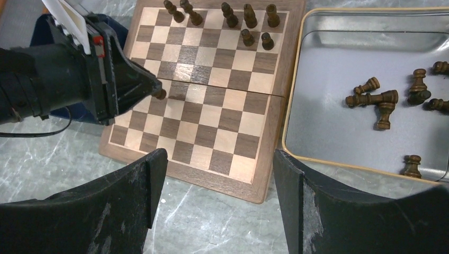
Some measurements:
Q: How far do the arm's fingertips sit from the dark pawn seen at 267,41? Use metres. Return JSON.
A: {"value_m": 0.205}
Q: Which way to the board seen at 212,124 from the tool tip, left or right? Return JSON.
A: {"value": "left"}
Q: How far in front of the end effector tip, along its axis, is the board seen at 212,124? Use metres. Return JSON.
A: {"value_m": 0.132}
